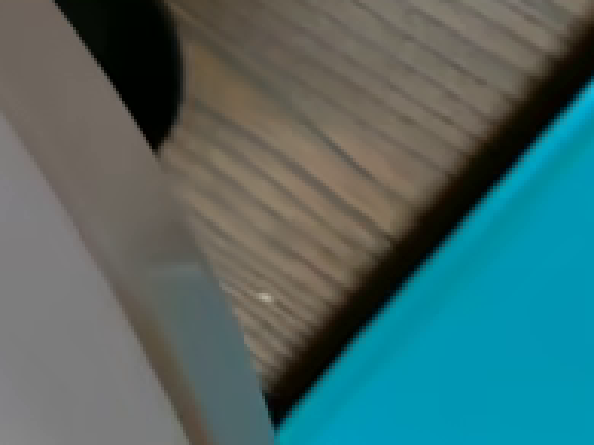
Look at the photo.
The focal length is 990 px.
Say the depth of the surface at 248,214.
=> About 23.5 cm.
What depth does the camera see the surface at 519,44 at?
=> About 22.3 cm.
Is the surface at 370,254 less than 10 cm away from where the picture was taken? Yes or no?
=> No.
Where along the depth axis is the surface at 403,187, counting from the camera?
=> About 23.5 cm.
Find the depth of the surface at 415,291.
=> About 24.0 cm.
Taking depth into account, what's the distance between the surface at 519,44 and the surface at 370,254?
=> About 6.0 cm.
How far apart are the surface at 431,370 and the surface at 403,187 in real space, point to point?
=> About 5.2 cm.
